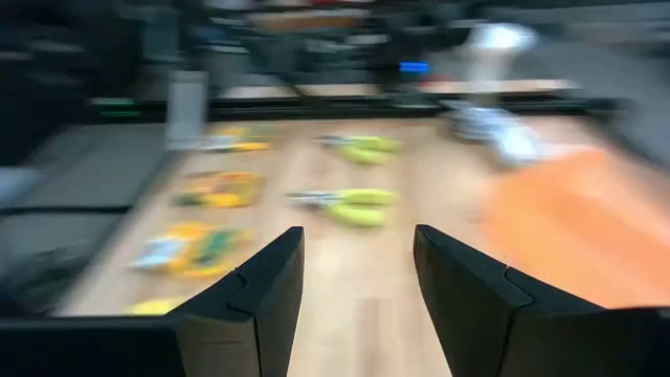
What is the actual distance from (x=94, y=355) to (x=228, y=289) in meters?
0.03

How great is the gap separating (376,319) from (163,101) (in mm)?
636

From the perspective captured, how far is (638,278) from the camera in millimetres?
346

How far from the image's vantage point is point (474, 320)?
7.5 centimetres

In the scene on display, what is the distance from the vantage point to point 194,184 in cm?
50.5

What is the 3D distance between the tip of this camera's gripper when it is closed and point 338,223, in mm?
327

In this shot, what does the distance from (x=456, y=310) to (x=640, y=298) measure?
14.42 inches

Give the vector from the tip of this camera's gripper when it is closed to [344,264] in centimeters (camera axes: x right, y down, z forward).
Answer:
(0.2, 7.0, 27.4)

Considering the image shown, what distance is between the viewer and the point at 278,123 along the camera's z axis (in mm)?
664

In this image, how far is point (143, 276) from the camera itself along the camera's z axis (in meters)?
0.38

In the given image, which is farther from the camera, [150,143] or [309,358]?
[150,143]

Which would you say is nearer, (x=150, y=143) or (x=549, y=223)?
(x=549, y=223)

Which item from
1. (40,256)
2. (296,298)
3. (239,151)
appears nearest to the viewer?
(296,298)

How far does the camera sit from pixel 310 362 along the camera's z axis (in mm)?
299

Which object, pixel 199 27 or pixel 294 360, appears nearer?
pixel 294 360

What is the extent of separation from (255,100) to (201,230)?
0.38m

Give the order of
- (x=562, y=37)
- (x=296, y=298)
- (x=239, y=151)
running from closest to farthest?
1. (x=296, y=298)
2. (x=239, y=151)
3. (x=562, y=37)

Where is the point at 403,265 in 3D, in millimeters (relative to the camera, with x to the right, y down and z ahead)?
(77, 89, 377)

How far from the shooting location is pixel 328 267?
0.38 m

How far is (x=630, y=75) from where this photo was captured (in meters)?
2.58

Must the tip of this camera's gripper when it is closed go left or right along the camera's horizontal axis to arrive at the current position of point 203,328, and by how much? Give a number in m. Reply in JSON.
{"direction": "left", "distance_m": 0.026}

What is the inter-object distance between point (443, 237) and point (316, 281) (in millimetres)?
288

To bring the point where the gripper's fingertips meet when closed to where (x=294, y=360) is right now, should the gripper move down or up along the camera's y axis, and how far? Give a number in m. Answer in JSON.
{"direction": "down", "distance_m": 0.137}

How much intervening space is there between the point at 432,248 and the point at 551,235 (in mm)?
377

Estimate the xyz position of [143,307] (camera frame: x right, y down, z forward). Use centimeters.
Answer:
(-19.2, 12.4, 34.3)

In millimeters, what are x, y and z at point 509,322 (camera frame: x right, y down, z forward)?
(33, 26, 64)

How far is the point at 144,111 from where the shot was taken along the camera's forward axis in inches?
27.78
